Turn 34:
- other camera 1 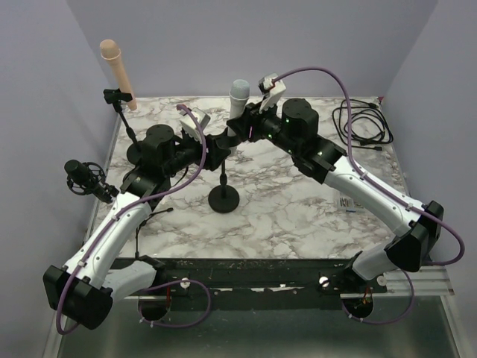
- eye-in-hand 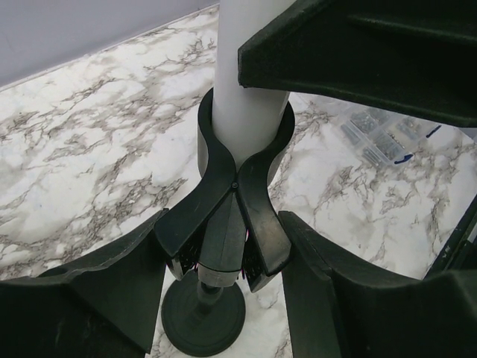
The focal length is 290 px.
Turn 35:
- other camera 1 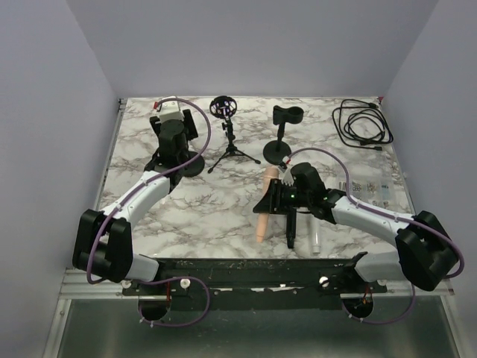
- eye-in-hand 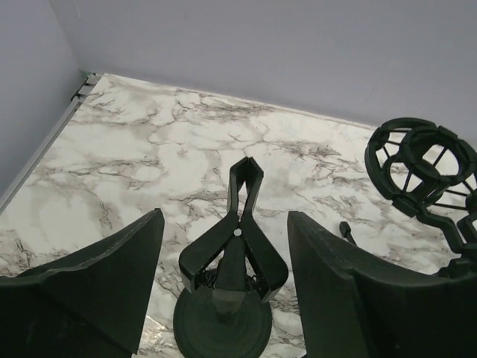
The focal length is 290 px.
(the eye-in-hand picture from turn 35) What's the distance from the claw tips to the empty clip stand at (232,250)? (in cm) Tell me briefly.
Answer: The distance separating the empty clip stand at (232,250) from the fingertips is 1.7 cm.
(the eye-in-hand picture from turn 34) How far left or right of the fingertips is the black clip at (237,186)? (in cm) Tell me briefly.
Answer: Measured left/right from the fingertips, the black clip at (237,186) sits 0.5 cm to the right.
